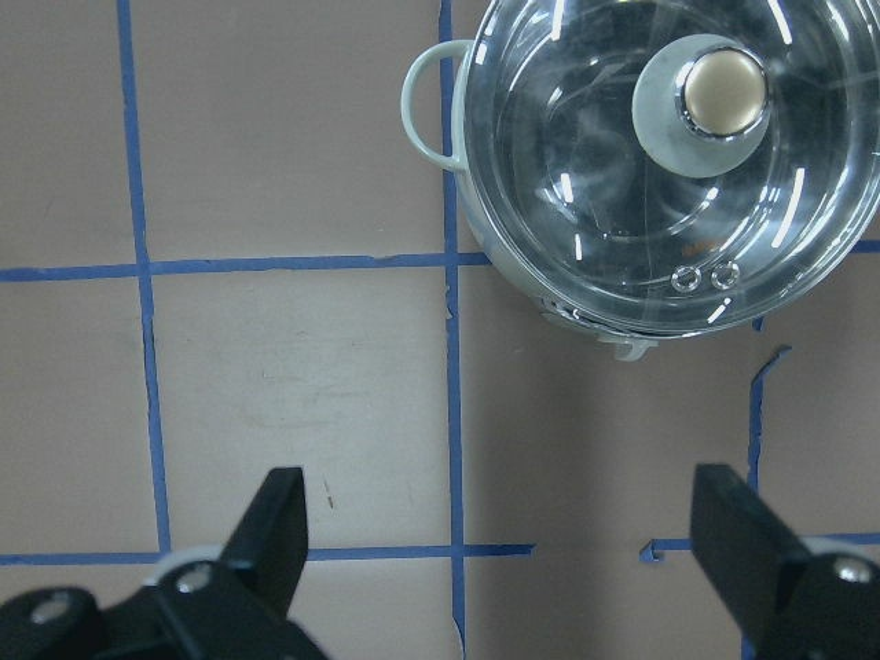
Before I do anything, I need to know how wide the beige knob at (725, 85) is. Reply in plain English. The width of the beige knob at (725, 85) is 3.8 cm.
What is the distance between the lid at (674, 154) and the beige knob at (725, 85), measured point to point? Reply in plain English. The estimated distance from the beige knob at (725, 85) to the lid at (674, 154) is 3.7 cm.
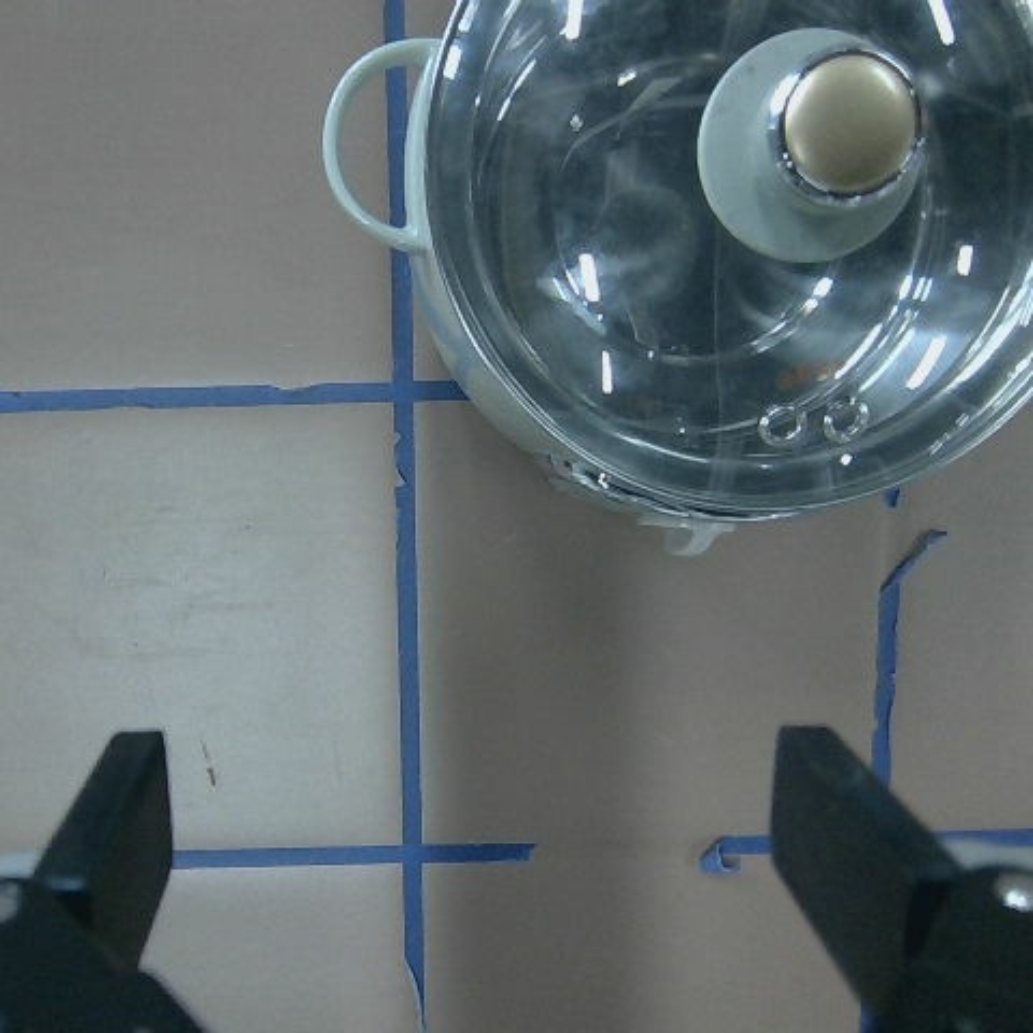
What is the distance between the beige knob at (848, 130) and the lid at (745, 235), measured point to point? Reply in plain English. The estimated distance from the lid at (745, 235) to the beige knob at (848, 130) is 4.0 cm.
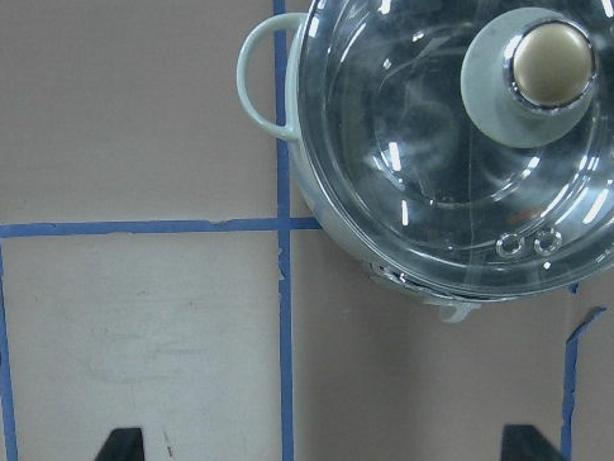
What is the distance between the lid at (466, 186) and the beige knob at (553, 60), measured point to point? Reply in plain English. The estimated distance from the beige knob at (553, 60) to the lid at (466, 186) is 13.3 cm.
